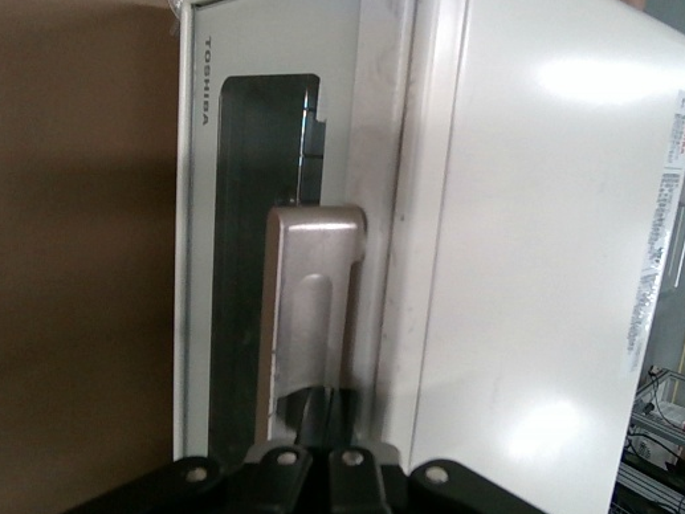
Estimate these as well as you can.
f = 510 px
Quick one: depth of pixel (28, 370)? ~11.4 inches.
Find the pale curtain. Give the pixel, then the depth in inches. I can't find the pale curtain in this picture.
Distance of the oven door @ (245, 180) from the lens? ~8.9 inches.
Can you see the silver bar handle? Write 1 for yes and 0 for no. 1
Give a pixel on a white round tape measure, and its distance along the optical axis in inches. I can't tell, because I don't see any white round tape measure.
